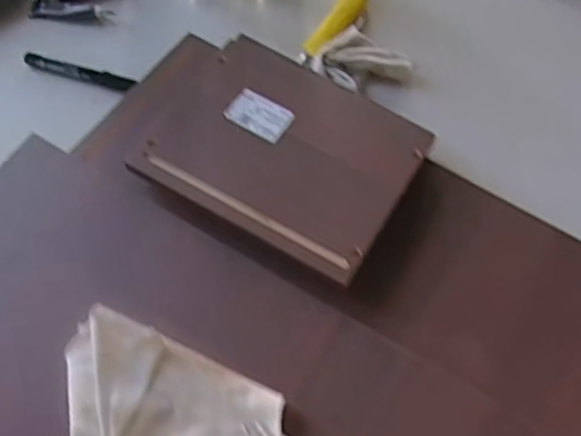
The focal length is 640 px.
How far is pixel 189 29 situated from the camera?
2.581 feet

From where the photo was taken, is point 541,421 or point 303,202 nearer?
point 541,421

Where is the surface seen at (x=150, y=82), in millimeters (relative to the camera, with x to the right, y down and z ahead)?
(-156, -151, 714)

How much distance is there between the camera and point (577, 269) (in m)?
0.607

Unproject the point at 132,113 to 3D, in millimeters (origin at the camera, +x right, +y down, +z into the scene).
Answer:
(-168, -111, 679)

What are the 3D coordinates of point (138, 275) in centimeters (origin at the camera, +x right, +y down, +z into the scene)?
(-13.6, 5.1, 57.4)

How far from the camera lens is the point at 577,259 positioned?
615 millimetres

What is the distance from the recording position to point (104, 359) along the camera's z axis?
514 mm

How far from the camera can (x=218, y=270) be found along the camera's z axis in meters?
0.580

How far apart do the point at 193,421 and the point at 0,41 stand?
53.8 cm

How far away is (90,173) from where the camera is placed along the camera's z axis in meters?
0.625

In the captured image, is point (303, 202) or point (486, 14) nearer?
point (303, 202)

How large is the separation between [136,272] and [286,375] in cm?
16.4

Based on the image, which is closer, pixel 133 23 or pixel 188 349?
pixel 188 349

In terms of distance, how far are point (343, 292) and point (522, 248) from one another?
0.184 meters

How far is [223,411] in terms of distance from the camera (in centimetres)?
50.8

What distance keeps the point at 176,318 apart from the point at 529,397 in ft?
1.016

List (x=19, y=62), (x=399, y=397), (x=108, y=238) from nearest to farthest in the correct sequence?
(x=399, y=397) < (x=108, y=238) < (x=19, y=62)

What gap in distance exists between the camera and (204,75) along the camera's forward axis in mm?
692

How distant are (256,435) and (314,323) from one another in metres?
0.109

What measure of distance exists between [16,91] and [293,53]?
0.322 meters

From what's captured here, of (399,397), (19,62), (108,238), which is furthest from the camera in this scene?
(19,62)

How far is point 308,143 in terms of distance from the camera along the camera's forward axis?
0.643 m
